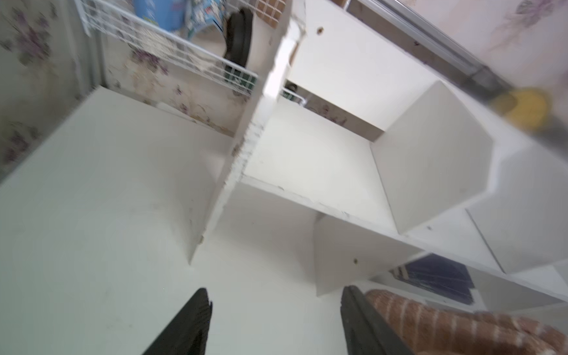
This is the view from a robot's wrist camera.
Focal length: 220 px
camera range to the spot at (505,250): 30 cm.
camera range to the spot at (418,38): 41 cm.
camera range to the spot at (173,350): 6 cm.
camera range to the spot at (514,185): 31 cm.
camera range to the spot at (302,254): 47 cm.
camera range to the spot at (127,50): 46 cm.
